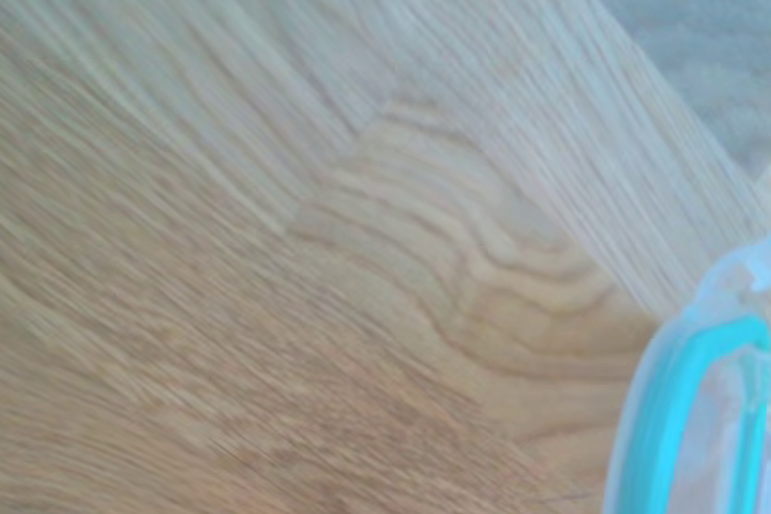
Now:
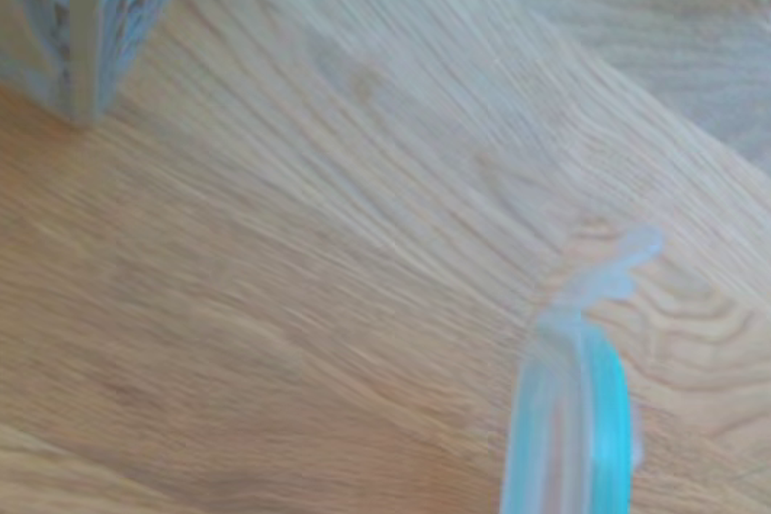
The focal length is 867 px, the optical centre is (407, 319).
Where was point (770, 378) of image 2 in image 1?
[618, 376]
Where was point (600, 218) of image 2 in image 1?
[429, 100]
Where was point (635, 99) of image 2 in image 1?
out of view
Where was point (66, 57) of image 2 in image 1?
out of view
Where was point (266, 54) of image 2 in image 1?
out of view
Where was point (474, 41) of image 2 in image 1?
out of view
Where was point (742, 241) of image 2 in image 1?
[625, 183]
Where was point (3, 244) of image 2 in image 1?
out of view
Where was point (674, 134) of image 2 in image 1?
[565, 4]
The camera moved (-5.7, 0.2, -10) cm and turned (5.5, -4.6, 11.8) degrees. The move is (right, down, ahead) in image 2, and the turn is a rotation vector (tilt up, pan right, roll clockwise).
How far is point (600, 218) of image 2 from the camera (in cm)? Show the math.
Match in image 1: (429, 100)
Lens distortion: small
With the camera's turn undone = (429, 100) rotated by (-5.5, 4.6, -11.8) degrees = (461, 179)
Shift in x = 461 - 600 = -139 px
Pixels from centre = 461 - 407 = 54 px
Depth = (focal length * move right - pixels from centre * move ahead) / shift = (867 * (-5.7) - 54 * (-10)) / (-139) = (-4941.9 - (-540)) / (-139) = -4401.9 / (-139) = 31.7 cm
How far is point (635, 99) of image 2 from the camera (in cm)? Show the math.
Match in image 1: out of view, so can't triangulate
Depth by eye ≈ 32.3 cm
